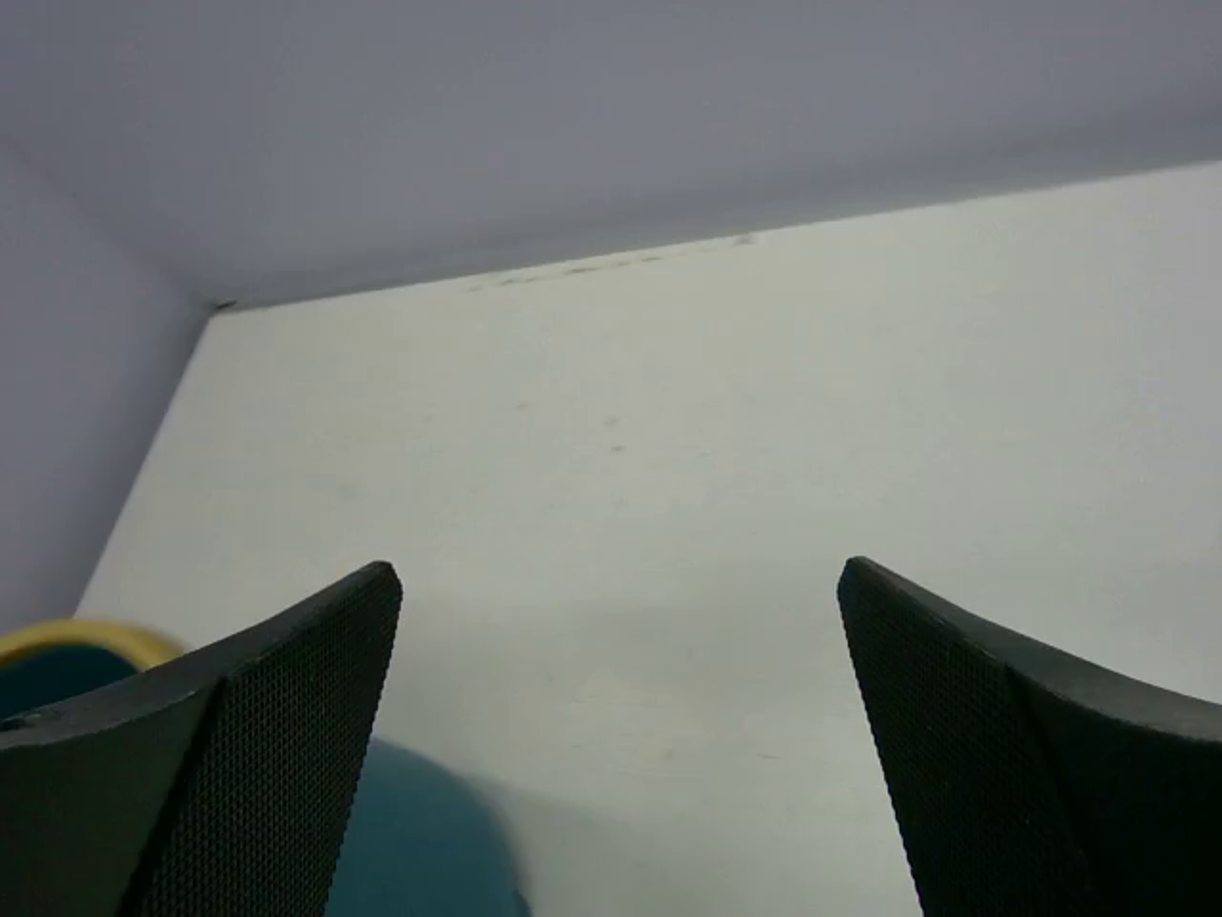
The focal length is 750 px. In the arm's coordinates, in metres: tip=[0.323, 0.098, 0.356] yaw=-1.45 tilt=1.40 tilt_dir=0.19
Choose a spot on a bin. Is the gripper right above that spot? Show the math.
Bin: pixel (411, 841)
Spot straight below the gripper: (849, 777)
Error right in the image ≈ -0.276 m
Error up in the image ≈ -0.030 m
Image right, in the arm's axes = (cos(yaw), sin(yaw)) = (cos(-1.45), sin(-1.45)) = (0.121, -0.993)
Image up, in the arm's axes = (-sin(yaw), cos(yaw)) = (0.993, 0.121)
Move = error right × image right + error up × image up = -0.276 × (0.121, -0.993) + (-0.030) × (0.993, 0.121) = (-0.063, 0.270) m
Target = tip + move = (0.323, 0.098) + (-0.063, 0.270) = (0.260, 0.368) m
Length of the move = √((-0.063)² + 0.270²) = 0.277 m
Lined up (within 0.02 m)? 0.277 ≥ 0.02, so no
